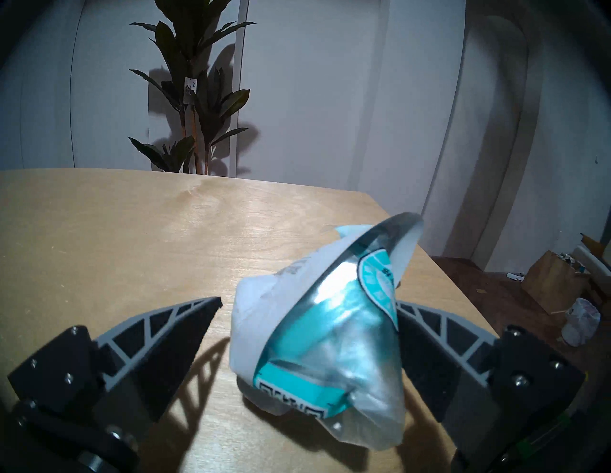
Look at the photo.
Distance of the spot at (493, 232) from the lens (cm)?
171.7

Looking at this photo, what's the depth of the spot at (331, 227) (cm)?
30.3

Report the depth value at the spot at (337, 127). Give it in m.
1.464

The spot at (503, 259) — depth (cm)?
174.0

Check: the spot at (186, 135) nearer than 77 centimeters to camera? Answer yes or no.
No.

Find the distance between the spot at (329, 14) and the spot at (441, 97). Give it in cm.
82.9

